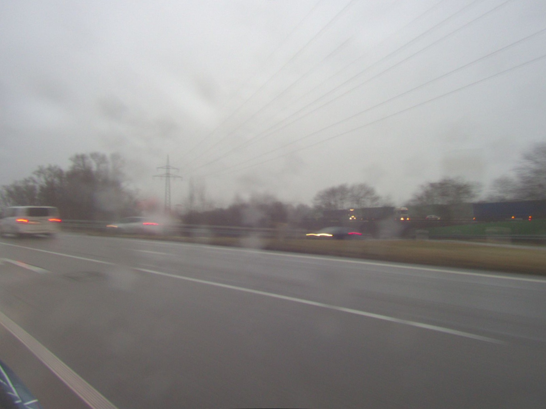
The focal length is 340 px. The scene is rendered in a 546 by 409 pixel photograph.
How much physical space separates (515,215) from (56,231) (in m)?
72.5

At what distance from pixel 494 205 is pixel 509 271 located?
71047 mm

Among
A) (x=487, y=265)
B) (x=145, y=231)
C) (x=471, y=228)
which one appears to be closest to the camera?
(x=487, y=265)

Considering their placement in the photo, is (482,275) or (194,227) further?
(194,227)

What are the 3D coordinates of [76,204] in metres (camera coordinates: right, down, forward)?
(-26.08, 0.00, 45.25)

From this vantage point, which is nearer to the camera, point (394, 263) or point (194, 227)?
point (394, 263)

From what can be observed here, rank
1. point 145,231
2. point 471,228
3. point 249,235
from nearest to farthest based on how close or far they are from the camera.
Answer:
point 145,231 < point 249,235 < point 471,228

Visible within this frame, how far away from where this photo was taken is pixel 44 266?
956cm

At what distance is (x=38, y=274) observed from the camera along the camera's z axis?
60.0 feet

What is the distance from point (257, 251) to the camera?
12.6m

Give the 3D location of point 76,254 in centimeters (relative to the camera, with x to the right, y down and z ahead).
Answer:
(-737, 180, 1277)

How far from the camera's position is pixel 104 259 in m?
11.1

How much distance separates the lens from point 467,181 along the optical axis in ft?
29.1

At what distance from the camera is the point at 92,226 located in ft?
133

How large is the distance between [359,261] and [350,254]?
1024mm

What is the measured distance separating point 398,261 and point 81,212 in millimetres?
49142

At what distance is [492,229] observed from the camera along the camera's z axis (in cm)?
3330

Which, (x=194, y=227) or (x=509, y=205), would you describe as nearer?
(x=194, y=227)

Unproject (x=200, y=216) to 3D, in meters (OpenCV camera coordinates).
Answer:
(-8.48, 1.33, 39.66)

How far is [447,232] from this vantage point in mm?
49000

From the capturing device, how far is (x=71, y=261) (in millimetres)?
10615

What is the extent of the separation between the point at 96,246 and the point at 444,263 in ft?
45.8

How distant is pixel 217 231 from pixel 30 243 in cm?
1972
